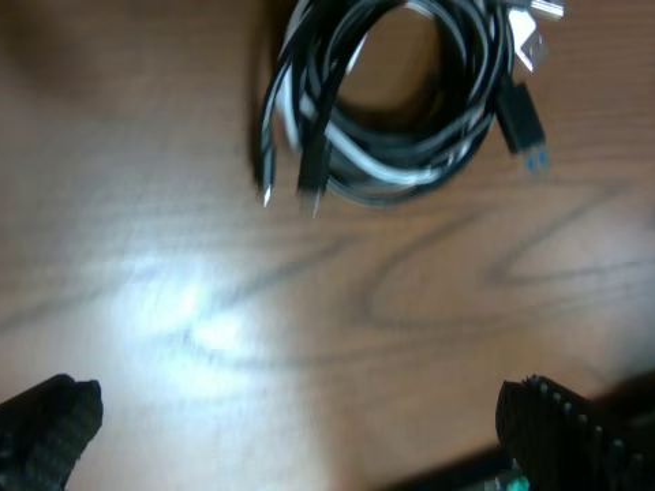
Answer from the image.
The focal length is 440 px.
1. Find the depth of pixel (254,273). Measure in millimetres.
213 millimetres.
2. Find the depth of pixel (165,164). Measure in millimetres.
178 millimetres.
3. Find the depth of pixel (408,137). Measure in millimetres.
206 millimetres.
4. Find the depth of pixel (158,169). Measure in millimetres.
178 millimetres.
